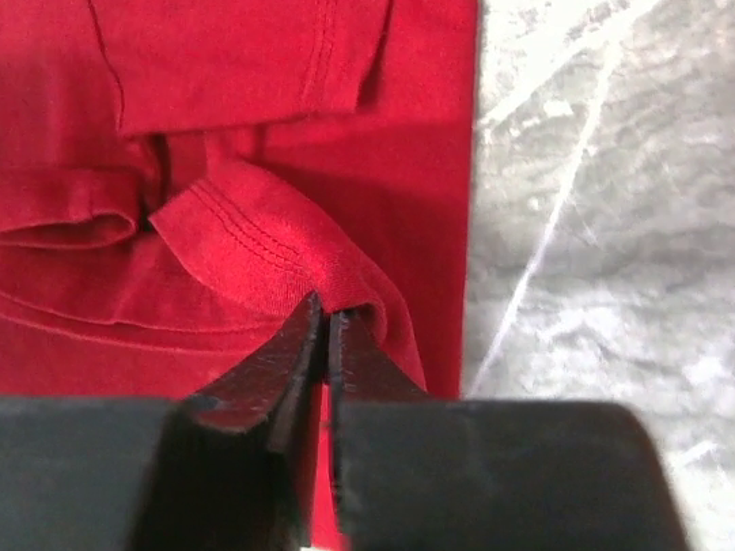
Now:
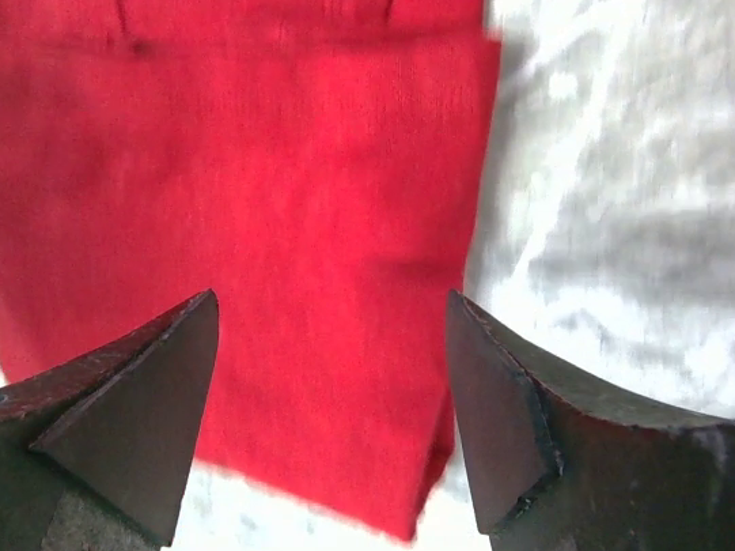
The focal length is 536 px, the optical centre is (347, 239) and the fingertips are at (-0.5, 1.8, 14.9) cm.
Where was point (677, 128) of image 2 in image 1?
[669, 153]
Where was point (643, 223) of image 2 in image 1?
[639, 243]
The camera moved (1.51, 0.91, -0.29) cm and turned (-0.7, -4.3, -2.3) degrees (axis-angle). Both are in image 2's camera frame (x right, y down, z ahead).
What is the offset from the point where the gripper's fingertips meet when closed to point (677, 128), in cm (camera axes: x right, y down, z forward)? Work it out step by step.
Match in image 1: (669, 153)
Lens distortion: small
Corrected for the turn = (669, 153) rotated by (0.7, 4.3, 2.3) degrees = (731, 156)
Disparity in x = 731 - 677 = 54 px
Pixels from centre = 731 - 347 = 384 px
Depth = (focal length * move right - pixels from centre * move ahead) / disparity = (536 * 1.51 - 384 * (-0.29)) / 54 = (809.36 - (-111.36)) / 54 = 920.72 / 54 = 17.1 cm
Right of the camera ~ 10.7 cm
Down from the camera ~ -3.6 cm
From the fingertips = (right, down, depth) - fingertips = (10.7, -3.6, 17.1) - (-0.5, 1.8, 14.9) = (11.2, -5.4, 2.2) cm
Would closing now pinch that exact spot? no
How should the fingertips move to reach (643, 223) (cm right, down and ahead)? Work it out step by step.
Match in image 1: (639, 243)
Lens distortion: small
Corrected for the turn = (639, 243) rotated by (0.7, 4.3, 2.3) degrees = (693, 250)
Disparity in x = 693 - 643 = 50 px
Pixels from centre = 693 - 347 = 346 px
Depth = (focal length * move right - pixels from centre * move ahead) / disparity = (536 * 1.51 - 346 * (-0.29)) / 50 = (809.36 - (-100.34)) / 50 = 909.7 / 50 = 18.2 cm
Right of the camera = (x - centre x) * depth / focal length = (643 - 347) * 18.2 / 536 = 10.1 cm
Down from the camera = (y - centre y) * depth / focal length = (223 - 239) * 18.2 / 536 = -0.5 cm
From the fingertips = (right, down, depth) - fingertips = (10.1, -0.5, 18.2) - (-0.5, 1.8, 14.9) = (10.6, -2.3, 3.3) cm
Would closing now pinch that exact spot? no
